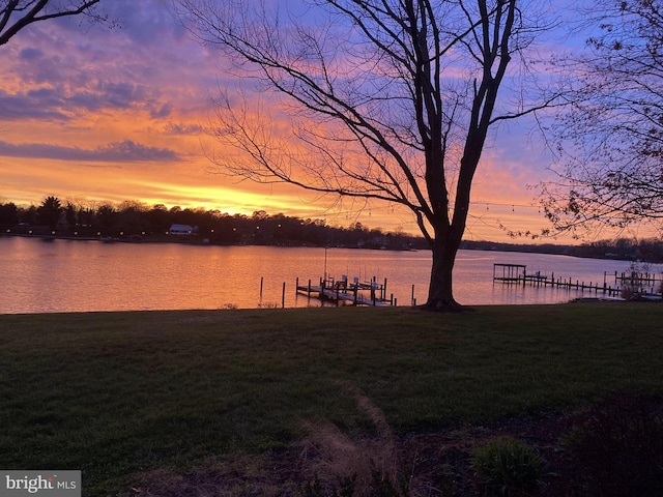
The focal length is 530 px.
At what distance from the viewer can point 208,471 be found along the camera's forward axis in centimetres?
426

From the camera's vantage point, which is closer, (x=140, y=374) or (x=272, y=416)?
(x=272, y=416)

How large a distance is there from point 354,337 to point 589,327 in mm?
5290

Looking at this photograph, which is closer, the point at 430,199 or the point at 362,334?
the point at 362,334

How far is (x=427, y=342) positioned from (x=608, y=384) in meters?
3.02

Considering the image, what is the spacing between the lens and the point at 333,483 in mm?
3701

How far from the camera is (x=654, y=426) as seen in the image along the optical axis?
11.2 ft

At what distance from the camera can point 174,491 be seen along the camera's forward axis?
3906mm

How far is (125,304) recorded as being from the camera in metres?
30.8

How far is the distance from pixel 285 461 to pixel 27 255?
253 ft

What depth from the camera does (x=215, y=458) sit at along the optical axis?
455cm

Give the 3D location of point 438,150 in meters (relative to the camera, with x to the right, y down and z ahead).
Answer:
(2.73, -2.49, 13.42)

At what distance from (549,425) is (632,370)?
10.2ft

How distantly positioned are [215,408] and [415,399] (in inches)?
89.5

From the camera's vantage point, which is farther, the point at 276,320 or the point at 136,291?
the point at 136,291

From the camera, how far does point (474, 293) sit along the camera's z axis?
5475 cm

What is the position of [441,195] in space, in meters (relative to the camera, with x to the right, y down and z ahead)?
(2.82, -1.36, 13.49)

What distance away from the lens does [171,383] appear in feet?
21.5

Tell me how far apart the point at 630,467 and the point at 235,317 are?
11.2m

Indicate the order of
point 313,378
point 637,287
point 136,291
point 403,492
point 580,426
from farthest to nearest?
point 637,287, point 136,291, point 313,378, point 580,426, point 403,492

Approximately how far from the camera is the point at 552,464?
4.22 metres

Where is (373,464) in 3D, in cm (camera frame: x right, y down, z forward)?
(28, 144, 353)

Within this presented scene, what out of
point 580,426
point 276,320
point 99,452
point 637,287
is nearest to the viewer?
point 580,426
